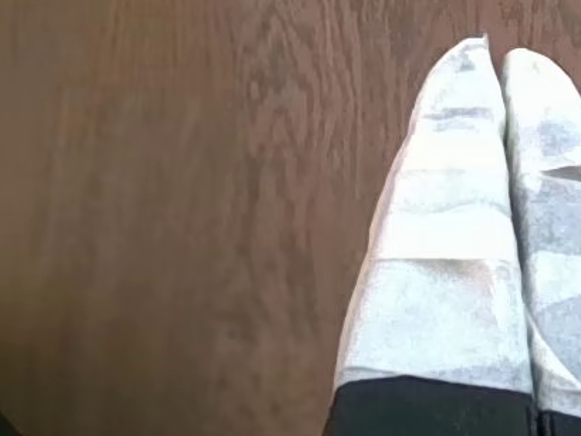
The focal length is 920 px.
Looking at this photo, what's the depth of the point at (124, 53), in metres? 0.688 m.
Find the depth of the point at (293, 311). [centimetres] 66.9 cm.
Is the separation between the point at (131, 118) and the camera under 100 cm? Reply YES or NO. YES.
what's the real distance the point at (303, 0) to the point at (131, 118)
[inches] 6.0 in.
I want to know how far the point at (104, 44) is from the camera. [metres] 0.690 m.
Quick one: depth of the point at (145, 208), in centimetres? 68.1 cm.
